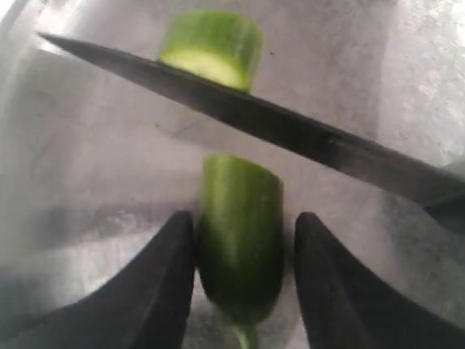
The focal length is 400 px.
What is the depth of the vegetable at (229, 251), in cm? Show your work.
True span ≈ 2.3 cm
Edge pixels: (199, 251), (282, 251)
Span in the image = 282 - 199 = 83 px
Depth = focal length * true span / span in the image = 400 * 2.3 / 83 = 11.1 cm
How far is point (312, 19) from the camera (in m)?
0.149
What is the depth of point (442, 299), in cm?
13.3
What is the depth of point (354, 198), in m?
0.137
